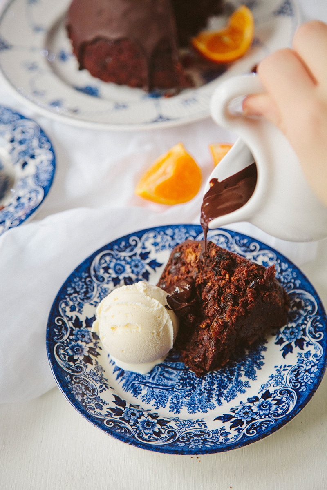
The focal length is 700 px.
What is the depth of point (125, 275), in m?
0.49
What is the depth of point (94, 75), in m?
0.66
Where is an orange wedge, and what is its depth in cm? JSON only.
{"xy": [171, 178], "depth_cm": 55.3}
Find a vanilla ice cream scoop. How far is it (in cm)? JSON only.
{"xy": [135, 326], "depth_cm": 42.8}
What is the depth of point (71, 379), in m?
0.42
